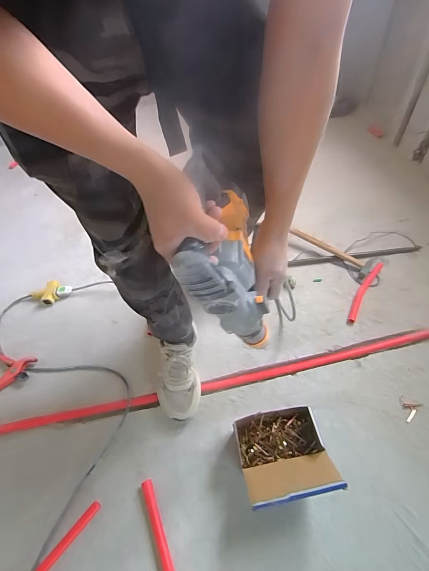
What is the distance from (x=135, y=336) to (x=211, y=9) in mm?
793

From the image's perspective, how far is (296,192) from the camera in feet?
1.41

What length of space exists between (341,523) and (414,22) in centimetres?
192.5

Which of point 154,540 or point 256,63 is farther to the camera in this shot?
point 154,540

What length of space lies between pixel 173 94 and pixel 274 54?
0.15m

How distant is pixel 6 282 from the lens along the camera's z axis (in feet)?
4.07

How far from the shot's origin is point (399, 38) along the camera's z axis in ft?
4.65

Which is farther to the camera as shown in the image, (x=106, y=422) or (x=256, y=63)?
(x=106, y=422)

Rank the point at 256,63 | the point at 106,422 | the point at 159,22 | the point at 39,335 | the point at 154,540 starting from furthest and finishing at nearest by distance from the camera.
1. the point at 39,335
2. the point at 106,422
3. the point at 154,540
4. the point at 256,63
5. the point at 159,22

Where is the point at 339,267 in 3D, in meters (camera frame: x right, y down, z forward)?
(0.435, -0.061, 1.036)

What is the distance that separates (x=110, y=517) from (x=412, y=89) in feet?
6.51

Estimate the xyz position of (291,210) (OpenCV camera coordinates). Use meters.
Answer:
(0.117, -0.114, 0.455)

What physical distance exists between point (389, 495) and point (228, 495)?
0.34 meters

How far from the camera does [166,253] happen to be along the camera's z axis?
0.34 meters

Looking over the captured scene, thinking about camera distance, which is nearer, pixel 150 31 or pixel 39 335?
pixel 150 31

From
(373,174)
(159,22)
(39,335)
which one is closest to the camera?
(159,22)

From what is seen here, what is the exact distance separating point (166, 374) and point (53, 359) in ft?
1.28

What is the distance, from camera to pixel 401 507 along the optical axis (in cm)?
61.0

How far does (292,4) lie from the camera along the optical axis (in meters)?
0.31

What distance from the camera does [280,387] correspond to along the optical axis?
795 millimetres

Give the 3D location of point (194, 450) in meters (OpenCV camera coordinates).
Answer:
(-0.047, 0.401, 0.725)

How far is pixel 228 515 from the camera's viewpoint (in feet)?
2.10

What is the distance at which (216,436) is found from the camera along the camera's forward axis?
2.431ft
